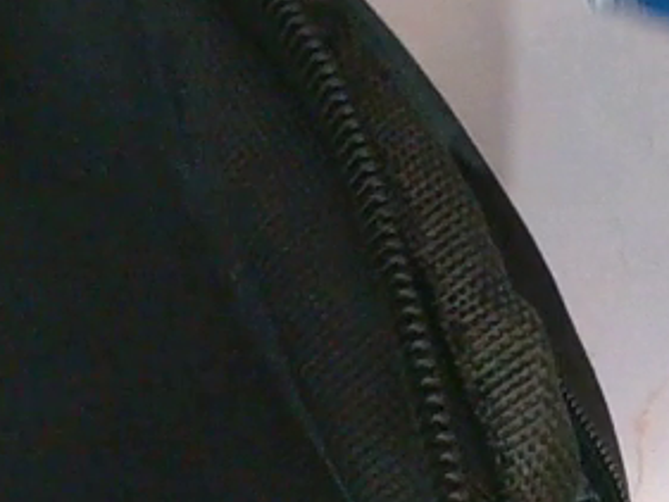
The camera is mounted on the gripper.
Input: Where along the depth axis is the backpack seen at x=27, y=339, counting from the camera? Use millimetres. Number only.
Output: 221
Input: how far is the surface at x=565, y=51 from the backpack seen at x=27, y=339 in real life
Use millimetres. Number only.
Output: 158
Input: how far between the surface at x=70, y=55 and the surface at x=441, y=417
Use millimetres. Number only.
Output: 151
Input: Say which is nearer to the lens: the surface at x=227, y=386 or the surface at x=489, y=448.
Output: surface at x=489, y=448
Input: depth from camera for the surface at x=617, y=241
Use millimetres. Number only.
Output: 252
Input: Next, the distance between the surface at x=227, y=386 and the surface at x=489, y=448. Use millimetres. Number only.
Output: 121
Input: In terms of distance from the camera, does the surface at x=441, y=417 exceed the surface at x=22, y=222? Write 1 for yes and 0 for no.
Output: 0
Input: Measure the surface at x=22, y=222 to the surface at x=617, y=241, straight line. Use millimetres. Number only.
Output: 149
